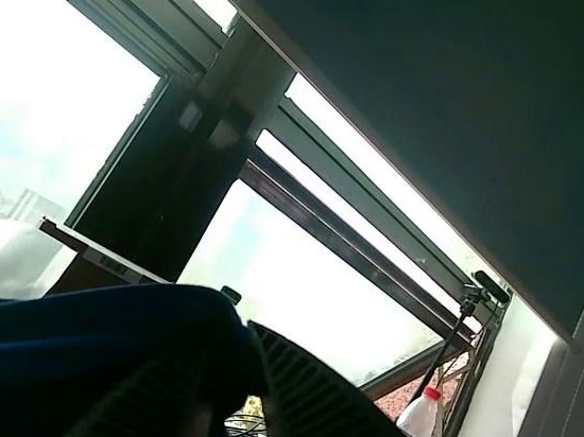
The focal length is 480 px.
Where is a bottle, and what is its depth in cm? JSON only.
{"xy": [416, 421], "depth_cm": 90.2}
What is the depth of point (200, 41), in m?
0.673
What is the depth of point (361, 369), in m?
1.275
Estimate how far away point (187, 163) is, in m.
0.679
